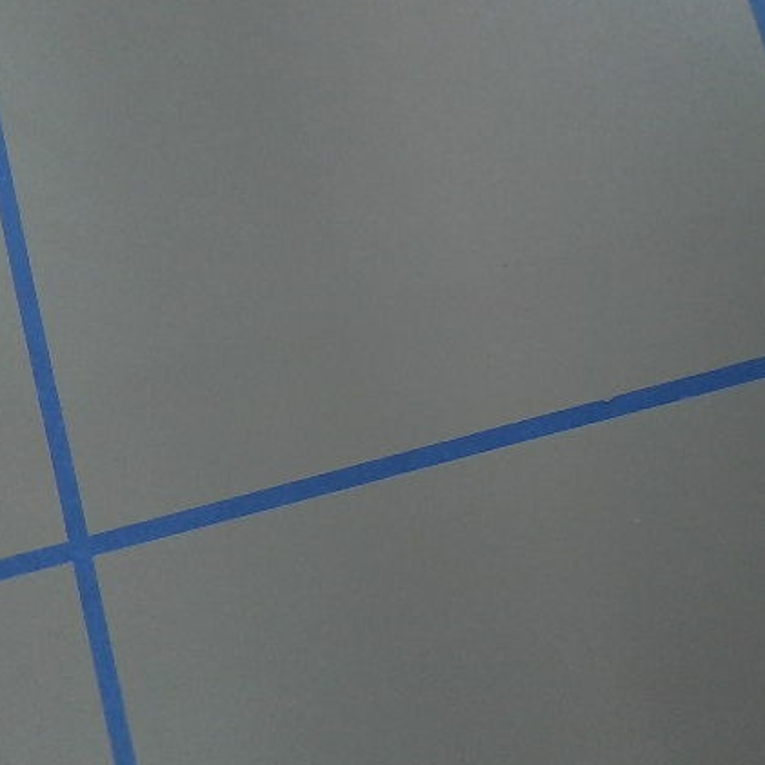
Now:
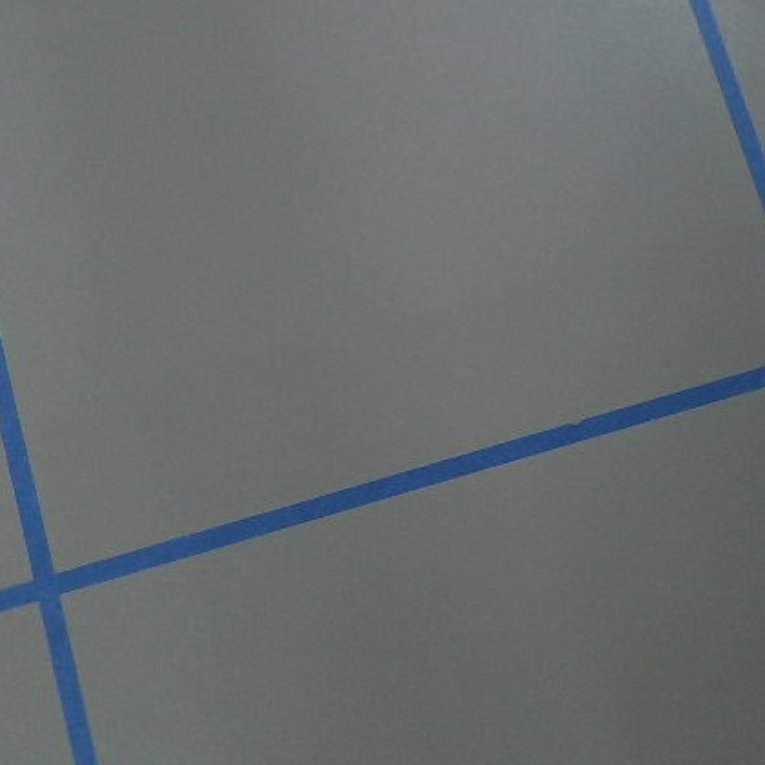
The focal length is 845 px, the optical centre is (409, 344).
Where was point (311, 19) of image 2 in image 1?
out of view
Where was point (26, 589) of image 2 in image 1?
[60, 550]
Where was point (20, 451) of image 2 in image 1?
[57, 417]
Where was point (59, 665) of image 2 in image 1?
[91, 626]
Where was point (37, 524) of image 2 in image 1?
[72, 488]
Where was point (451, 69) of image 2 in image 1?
[486, 39]
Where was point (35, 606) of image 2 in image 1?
[69, 565]
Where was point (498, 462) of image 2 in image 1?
[527, 437]
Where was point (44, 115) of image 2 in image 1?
[83, 88]
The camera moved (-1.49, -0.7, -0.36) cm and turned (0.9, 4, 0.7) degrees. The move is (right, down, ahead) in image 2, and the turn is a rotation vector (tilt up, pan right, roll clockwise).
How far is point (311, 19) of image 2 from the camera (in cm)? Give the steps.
In image 1: out of view, so can't triangulate
Estimated depth ≈ 44.6 cm
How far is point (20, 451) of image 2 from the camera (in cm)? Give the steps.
In image 1: (57, 417)
Lens distortion: small
Without the rotation = (57, 417) rotated by (-0.9, -4, -0.7) degrees = (-14, 438)
Shift in x = -14 - 20 = -34 px
Pixels from centre = -14 - 409 = -423 px
Depth = (focal length · move right - pixels from centre · move ahead) / shift = (845 · (-1.49) - (-423) · (-0.36)) / (-34) = (-1259.05 - 152.28) / (-34) = -1411.33 / (-34) = 41.5 cm
